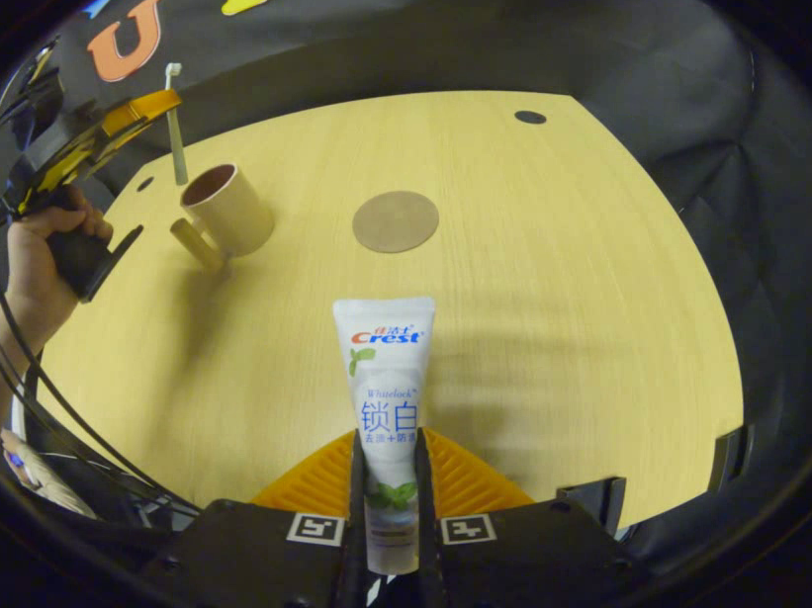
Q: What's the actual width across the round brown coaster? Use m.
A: 0.09 meters
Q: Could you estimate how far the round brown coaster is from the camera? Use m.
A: 0.34 meters
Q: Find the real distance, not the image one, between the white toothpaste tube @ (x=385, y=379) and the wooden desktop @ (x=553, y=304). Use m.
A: 0.20 meters
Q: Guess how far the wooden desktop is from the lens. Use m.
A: 0.26 meters
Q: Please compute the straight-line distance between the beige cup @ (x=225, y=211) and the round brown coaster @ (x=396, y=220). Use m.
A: 0.19 meters
